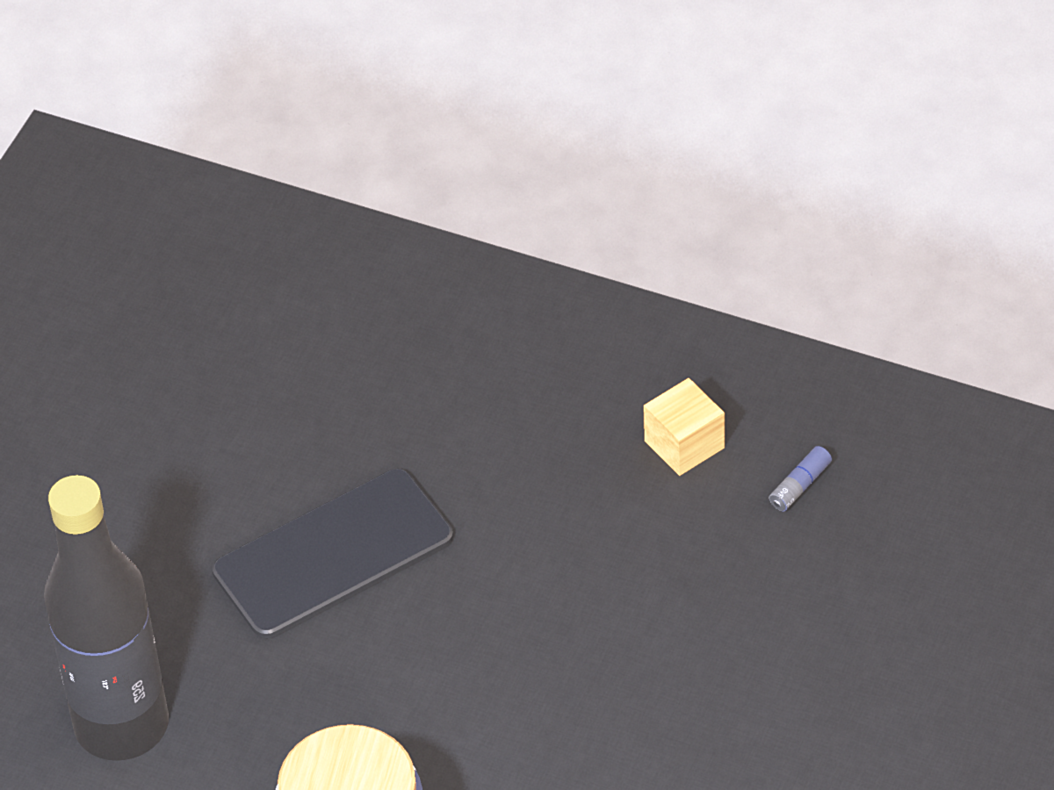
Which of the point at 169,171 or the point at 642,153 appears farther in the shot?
the point at 642,153

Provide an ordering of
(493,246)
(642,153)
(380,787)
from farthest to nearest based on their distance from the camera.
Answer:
(642,153) > (493,246) > (380,787)

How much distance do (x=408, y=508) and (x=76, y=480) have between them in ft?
1.047

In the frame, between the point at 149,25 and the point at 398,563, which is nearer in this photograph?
the point at 398,563

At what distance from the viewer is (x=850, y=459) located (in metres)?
2.625

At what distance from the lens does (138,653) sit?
2.428 meters

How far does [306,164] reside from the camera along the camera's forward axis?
4.062 meters

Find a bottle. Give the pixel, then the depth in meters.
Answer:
(102,630), 2.392 meters

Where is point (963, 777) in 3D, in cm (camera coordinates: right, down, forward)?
(26.8, 23.4, 246.6)

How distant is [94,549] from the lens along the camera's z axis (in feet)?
7.735

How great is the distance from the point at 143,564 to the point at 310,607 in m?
0.118

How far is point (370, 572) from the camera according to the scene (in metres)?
2.572

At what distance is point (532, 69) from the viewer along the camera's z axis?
13.559 feet

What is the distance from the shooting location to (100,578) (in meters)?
2.374

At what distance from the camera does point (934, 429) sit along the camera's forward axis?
2638 mm

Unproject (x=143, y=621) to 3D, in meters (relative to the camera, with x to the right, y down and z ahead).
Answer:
(-0.230, 0.136, 2.418)

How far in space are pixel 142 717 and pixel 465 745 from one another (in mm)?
200

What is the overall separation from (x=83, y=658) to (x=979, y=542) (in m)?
0.583
